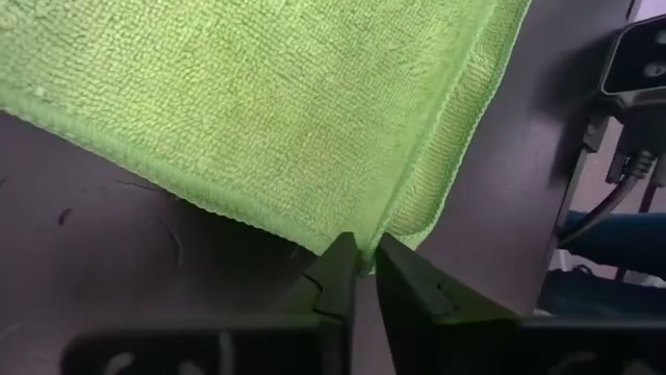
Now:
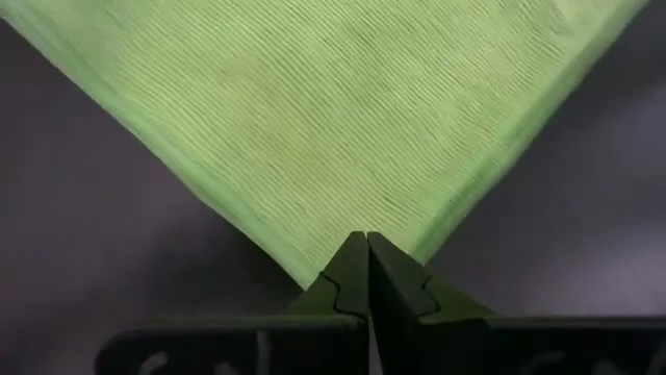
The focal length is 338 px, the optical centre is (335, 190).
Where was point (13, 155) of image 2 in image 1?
out of view
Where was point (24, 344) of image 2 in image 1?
out of view
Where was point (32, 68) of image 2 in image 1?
out of view
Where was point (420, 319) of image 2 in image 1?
on the gripper
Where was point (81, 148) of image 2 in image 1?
out of view
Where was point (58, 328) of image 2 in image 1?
out of view
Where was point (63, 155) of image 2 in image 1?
out of view
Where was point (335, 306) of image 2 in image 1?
on the gripper
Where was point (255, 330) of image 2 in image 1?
on the gripper
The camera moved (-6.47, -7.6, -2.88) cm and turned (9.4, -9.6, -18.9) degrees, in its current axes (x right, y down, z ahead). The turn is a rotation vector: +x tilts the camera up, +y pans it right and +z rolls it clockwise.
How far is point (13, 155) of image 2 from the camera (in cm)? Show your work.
Match in image 1: out of view, so can't triangulate
Depth ~ 11.9 cm
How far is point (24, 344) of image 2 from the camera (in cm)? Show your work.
Match in image 1: out of view, so can't triangulate
Depth ~ 12.0 cm
